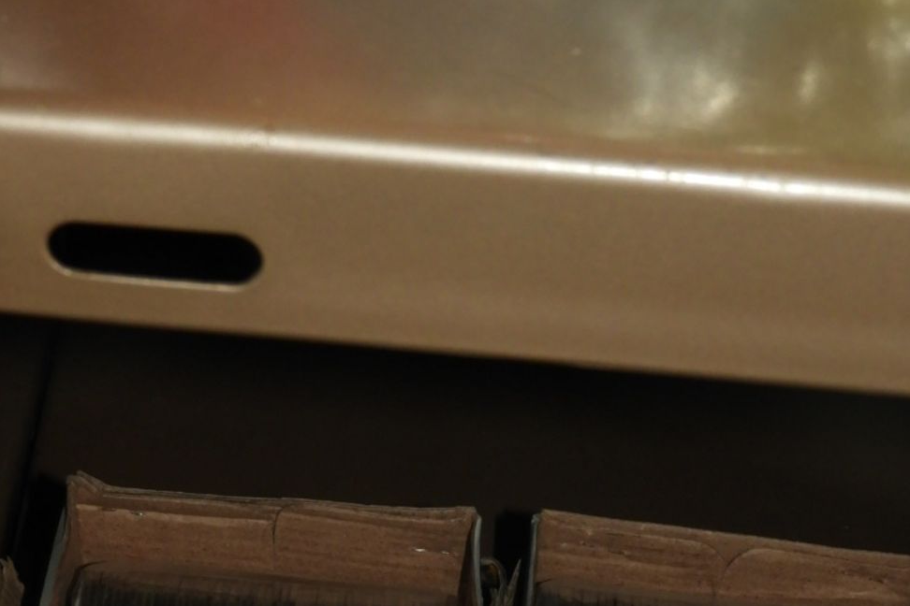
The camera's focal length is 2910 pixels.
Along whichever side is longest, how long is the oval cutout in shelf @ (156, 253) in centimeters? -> 7.0cm
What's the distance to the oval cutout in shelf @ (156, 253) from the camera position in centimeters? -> 89.8cm
